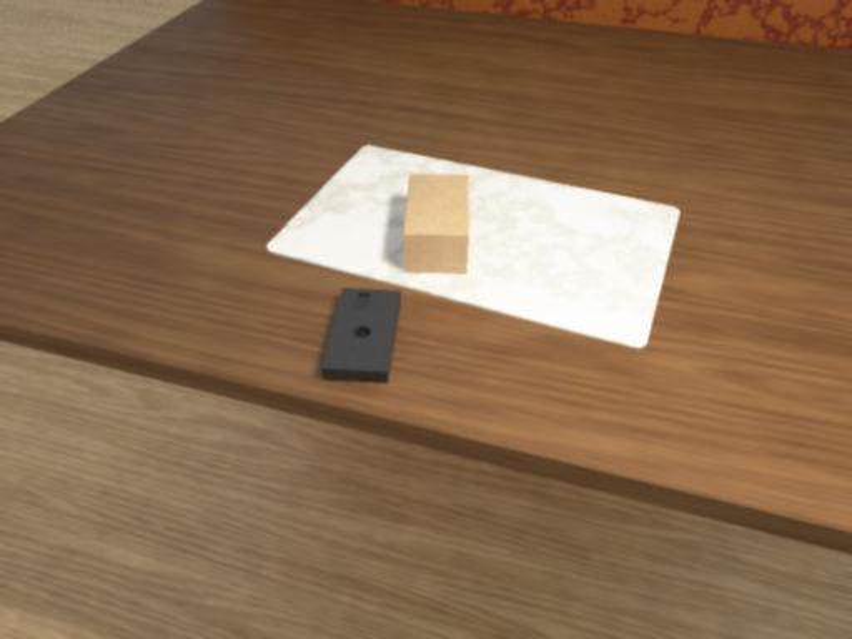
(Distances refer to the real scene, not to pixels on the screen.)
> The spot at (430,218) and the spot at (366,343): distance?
about 14.0 cm
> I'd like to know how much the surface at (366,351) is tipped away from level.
about 0°
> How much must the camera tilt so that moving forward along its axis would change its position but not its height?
about 42°
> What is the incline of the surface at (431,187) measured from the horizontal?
about 0°
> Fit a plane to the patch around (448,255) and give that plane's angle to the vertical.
about 0°
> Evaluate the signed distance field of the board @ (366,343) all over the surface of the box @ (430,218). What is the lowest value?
about 3.7 cm
